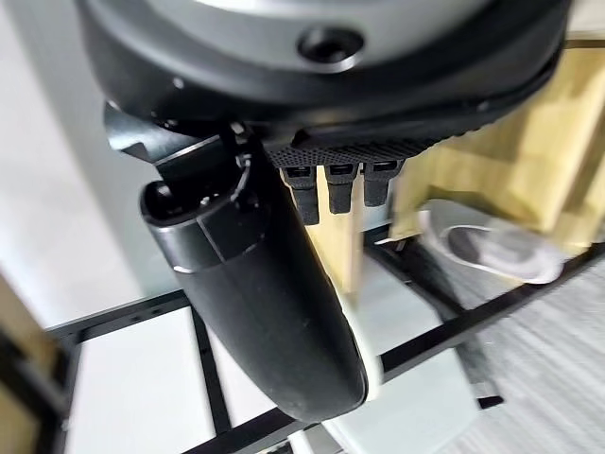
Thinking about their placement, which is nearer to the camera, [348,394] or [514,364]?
[348,394]

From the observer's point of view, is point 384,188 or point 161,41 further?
point 384,188

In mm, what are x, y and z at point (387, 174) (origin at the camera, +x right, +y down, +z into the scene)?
(36, -26, 121)

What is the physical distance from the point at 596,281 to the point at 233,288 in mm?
854

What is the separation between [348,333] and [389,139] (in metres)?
0.060

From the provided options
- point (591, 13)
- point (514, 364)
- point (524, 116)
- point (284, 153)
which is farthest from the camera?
point (514, 364)

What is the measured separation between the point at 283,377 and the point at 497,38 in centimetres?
8.6

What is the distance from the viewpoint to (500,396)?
2.803 feet

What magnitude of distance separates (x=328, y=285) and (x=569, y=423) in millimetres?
1073

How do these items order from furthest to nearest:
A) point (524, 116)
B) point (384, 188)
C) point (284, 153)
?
point (524, 116)
point (384, 188)
point (284, 153)

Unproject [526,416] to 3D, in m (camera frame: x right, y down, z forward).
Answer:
(0.667, 0.535, 0.839)

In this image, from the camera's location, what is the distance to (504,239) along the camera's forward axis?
47.6 cm

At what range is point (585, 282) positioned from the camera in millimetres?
625

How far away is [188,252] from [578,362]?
98.2 cm

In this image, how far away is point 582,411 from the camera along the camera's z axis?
701mm

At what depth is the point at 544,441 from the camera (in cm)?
80.6

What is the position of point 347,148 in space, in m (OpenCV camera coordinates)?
(0.011, -0.021, 0.070)

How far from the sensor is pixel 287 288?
66 millimetres

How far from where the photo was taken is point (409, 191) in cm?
59.5

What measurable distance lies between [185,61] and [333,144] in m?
0.031

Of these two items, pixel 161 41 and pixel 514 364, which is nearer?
pixel 161 41

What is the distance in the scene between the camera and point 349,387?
9.1 centimetres

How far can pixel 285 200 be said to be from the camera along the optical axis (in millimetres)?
65
